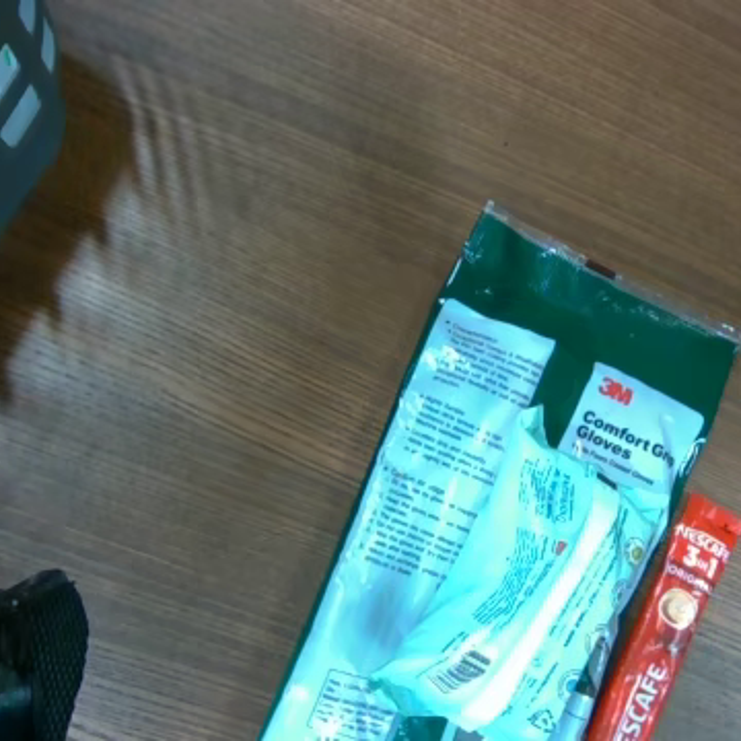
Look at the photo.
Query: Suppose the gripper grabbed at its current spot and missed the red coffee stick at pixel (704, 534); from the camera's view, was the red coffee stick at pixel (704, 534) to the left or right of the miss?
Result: Right.
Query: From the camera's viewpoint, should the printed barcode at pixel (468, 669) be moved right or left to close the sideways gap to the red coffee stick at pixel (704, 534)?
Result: Right.
